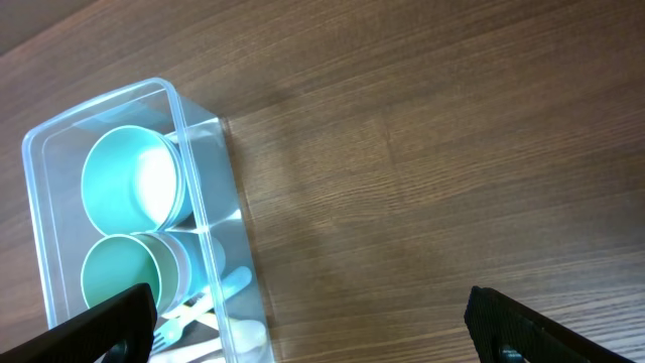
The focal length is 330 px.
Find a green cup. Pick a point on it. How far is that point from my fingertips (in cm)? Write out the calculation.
Where the fingertips would meet: pixel (318, 300), depth ≈ 9.5 cm
Green cup: pixel (128, 260), depth ≈ 28.7 cm
Forward = object depth - fingertip depth = 28.7 - 9.5 = 19.2 cm
Right of the fingertips ≈ -16.9 cm
Down from the fingertips ≈ 3.6 cm
Straight-line distance = √(forward² + right² + down²) = √(19.2² + (-16.9)² + 3.6²) = 25.8 cm
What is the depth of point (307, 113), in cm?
35.5
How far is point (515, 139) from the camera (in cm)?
30.3
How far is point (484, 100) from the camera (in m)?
0.31
